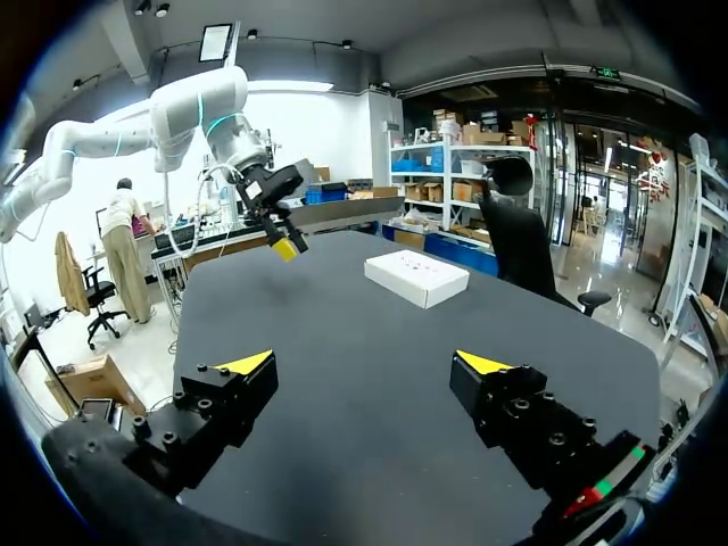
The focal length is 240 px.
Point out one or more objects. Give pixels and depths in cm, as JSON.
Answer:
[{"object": "box", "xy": [416, 278], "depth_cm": 46.9}]

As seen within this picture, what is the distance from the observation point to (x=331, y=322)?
39.9cm

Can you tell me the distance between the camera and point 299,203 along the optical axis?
8.910 ft

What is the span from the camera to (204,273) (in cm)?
62.4

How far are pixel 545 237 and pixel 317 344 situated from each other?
0.75 m

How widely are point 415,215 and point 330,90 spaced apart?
2517mm

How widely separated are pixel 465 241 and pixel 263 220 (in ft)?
8.49

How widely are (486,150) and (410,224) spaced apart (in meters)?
1.46

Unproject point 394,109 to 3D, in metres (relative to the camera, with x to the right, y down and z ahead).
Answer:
(0.480, -2.859, 3.461)

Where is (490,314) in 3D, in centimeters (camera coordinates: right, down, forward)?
(22.9, 7.6, 39.5)

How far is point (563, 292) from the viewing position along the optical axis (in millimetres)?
1937

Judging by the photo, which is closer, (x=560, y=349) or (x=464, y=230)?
(x=560, y=349)

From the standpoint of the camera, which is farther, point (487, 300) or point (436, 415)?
point (487, 300)

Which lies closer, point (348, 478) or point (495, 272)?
point (348, 478)

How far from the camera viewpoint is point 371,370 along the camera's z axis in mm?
292

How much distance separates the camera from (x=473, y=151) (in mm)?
2513

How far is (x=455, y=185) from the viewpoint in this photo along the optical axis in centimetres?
273.6

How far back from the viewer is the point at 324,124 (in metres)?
3.25
